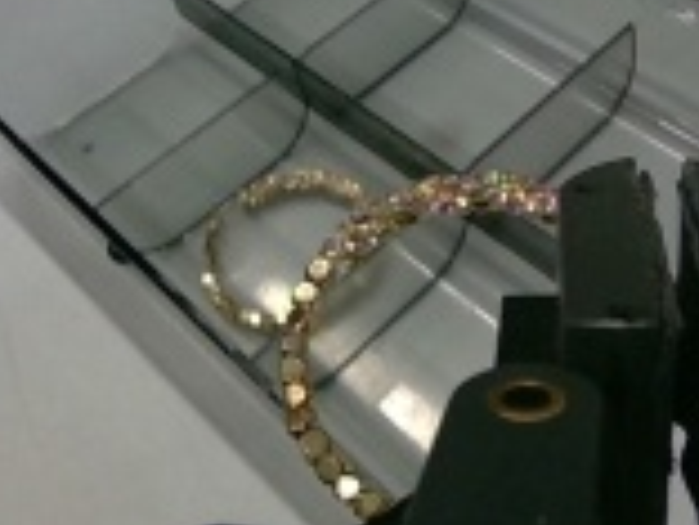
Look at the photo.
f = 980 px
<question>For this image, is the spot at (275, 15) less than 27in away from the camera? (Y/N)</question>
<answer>Y</answer>
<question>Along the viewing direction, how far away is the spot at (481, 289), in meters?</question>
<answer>I'd estimate 0.221m.</answer>
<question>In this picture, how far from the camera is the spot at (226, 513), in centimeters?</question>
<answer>I'd estimate 21.1cm.</answer>
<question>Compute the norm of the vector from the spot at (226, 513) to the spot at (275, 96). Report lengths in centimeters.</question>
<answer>About 10.3cm, straight-line.</answer>
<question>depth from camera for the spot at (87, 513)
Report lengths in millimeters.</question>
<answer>I'd say 220mm.</answer>
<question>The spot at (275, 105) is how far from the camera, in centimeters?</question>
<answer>Somewhere near 25.6cm.</answer>
